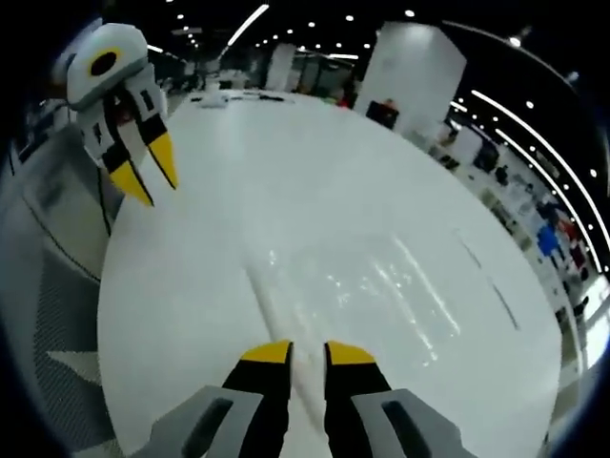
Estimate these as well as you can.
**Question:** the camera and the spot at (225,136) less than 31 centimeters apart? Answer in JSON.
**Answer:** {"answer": false}

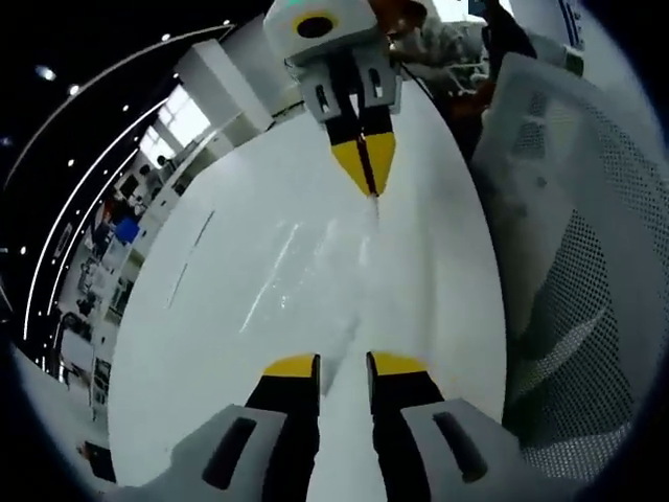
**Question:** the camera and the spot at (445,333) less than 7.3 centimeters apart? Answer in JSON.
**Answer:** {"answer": false}

